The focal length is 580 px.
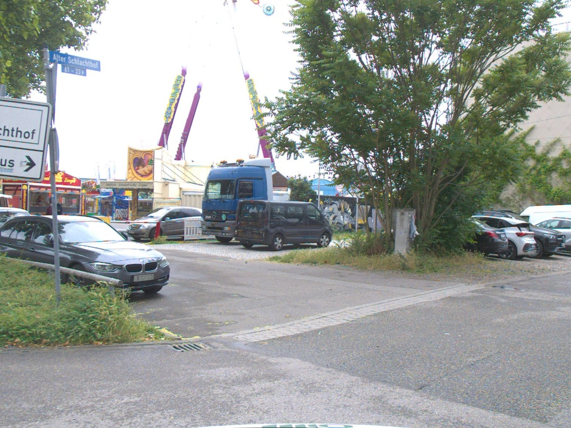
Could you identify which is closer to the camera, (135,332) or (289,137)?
(135,332)

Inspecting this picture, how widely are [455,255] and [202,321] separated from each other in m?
11.6

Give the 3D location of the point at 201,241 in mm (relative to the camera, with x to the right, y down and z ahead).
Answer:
(-4068, 1276, 27816)

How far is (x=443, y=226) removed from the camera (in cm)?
1746

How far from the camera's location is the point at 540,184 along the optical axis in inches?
1634

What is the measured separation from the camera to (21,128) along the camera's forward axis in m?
7.43

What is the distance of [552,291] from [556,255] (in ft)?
46.6

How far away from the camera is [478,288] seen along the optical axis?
1207 cm

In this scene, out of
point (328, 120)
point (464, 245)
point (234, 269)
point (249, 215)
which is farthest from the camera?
point (249, 215)

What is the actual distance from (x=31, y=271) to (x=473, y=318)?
7.15 meters

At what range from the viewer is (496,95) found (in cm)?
1612

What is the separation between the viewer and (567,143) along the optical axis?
40625 millimetres

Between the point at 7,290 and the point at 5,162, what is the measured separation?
2.22 meters

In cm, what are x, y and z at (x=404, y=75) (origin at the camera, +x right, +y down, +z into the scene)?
(363, -403, 1769)

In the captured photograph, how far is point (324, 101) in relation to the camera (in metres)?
15.5

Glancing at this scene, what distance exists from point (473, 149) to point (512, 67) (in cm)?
216

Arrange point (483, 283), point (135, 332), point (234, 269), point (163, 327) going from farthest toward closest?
point (234, 269), point (483, 283), point (163, 327), point (135, 332)

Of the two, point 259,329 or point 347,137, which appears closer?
point 259,329

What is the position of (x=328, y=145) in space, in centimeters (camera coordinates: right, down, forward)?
(147, -224, 1982)

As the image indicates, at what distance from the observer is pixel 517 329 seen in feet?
27.0

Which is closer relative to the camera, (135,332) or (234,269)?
(135,332)

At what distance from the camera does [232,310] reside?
31.7 feet

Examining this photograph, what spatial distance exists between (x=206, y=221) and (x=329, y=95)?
9.97 meters
